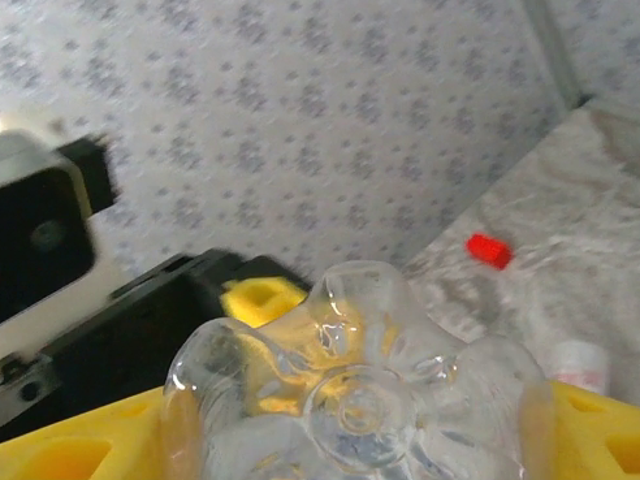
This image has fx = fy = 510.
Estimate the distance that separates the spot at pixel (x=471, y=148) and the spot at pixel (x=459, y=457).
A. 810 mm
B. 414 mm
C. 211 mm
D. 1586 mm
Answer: A
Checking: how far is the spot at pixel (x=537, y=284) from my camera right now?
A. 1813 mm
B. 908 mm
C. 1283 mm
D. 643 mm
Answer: D
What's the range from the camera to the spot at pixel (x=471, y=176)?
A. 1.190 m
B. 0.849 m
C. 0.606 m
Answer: B
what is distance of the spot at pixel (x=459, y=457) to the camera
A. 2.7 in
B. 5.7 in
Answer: A
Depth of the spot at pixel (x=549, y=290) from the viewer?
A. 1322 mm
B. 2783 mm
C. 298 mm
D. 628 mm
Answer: D
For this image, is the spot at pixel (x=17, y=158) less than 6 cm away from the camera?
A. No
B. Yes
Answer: A
